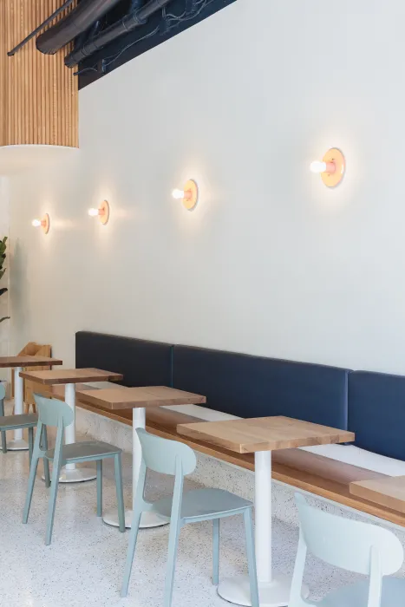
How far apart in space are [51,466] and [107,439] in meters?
0.81

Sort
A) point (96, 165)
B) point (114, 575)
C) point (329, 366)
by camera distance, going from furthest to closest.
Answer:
point (96, 165), point (329, 366), point (114, 575)

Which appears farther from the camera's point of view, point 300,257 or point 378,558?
point 300,257

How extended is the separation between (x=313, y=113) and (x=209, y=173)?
43.6 inches

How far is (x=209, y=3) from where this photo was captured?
4.70m

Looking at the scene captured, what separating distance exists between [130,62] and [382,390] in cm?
376

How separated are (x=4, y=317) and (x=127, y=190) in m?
3.31

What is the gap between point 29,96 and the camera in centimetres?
652

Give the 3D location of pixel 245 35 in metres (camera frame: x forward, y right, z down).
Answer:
(4.33, 0.28, -1.71)

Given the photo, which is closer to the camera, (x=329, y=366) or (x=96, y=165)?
(x=329, y=366)

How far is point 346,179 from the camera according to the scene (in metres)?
3.59

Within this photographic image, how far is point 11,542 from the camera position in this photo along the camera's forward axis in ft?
11.6

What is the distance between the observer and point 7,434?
6133 mm

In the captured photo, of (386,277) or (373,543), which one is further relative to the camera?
(386,277)

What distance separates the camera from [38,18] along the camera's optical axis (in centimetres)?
645

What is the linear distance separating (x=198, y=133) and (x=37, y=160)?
293cm

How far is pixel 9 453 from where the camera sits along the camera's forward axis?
5.47 metres

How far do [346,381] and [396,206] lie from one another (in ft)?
3.00

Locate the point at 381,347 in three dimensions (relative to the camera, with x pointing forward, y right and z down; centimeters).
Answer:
(341, 89, 22)

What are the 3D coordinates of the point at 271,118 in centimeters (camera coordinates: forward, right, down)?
(413, 42, -112)

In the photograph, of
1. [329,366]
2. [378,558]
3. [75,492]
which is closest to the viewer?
[378,558]

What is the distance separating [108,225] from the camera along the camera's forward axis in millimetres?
6141

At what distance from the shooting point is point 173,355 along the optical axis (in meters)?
5.04
